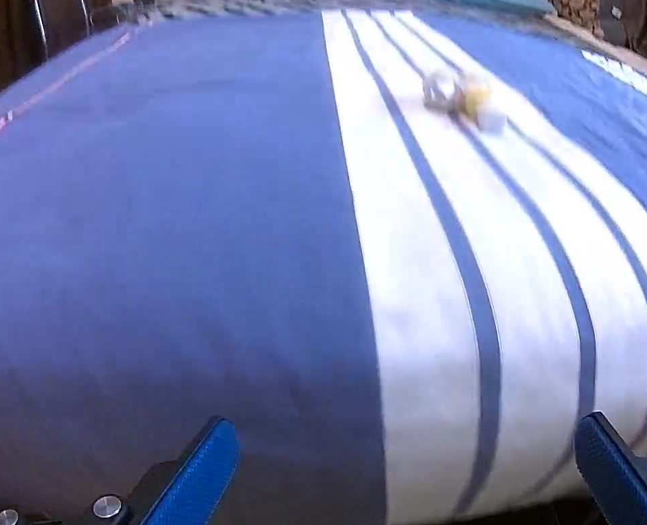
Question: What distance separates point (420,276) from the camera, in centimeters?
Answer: Looking through the camera, point (420,276) is about 18.2 cm away.

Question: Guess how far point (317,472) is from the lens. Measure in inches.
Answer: The distance from the camera to point (317,472) is 6.6 in.

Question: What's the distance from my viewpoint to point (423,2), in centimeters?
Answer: Relative to the camera, point (423,2) sits at a depth of 110.3 cm.

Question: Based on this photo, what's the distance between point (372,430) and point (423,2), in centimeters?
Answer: Point (423,2) lies at a distance from point (372,430) of about 132.5 cm.

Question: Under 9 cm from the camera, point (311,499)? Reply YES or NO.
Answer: NO

